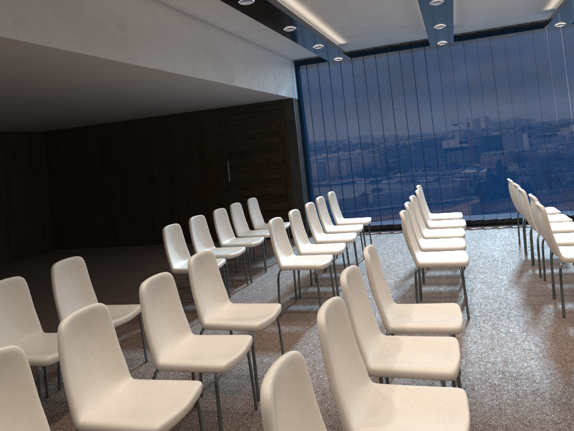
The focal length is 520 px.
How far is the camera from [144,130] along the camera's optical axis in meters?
9.97

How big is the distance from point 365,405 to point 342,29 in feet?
18.8

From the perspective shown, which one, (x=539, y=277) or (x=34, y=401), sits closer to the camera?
(x=34, y=401)

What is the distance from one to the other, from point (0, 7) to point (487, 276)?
5140 mm

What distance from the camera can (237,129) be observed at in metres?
9.41

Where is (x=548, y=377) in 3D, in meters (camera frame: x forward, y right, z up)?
(3.46, 1.62, -0.99)

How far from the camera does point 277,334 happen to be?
4.72 meters

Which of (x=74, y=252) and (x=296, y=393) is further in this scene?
(x=74, y=252)

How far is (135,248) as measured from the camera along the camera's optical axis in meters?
10.1

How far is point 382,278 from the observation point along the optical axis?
3.59 m

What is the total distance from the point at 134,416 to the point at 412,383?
1853 mm

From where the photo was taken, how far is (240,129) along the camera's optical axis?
940 centimetres

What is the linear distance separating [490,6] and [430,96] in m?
2.14

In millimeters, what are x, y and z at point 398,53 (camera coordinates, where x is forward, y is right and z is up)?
(8566, 1899, 2728)

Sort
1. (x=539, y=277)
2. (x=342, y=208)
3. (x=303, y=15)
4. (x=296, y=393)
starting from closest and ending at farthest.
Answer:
1. (x=296, y=393)
2. (x=539, y=277)
3. (x=303, y=15)
4. (x=342, y=208)

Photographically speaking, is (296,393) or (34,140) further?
(34,140)

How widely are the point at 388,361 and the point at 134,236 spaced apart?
8354 millimetres

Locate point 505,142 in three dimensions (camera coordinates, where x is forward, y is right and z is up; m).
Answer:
(8.27, 3.48, 1.16)

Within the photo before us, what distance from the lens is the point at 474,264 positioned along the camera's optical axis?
635 centimetres

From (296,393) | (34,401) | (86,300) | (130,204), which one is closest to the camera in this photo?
(296,393)

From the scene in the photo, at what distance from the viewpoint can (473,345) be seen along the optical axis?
160 inches

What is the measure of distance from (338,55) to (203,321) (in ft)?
17.3

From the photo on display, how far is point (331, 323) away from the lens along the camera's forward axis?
237 cm
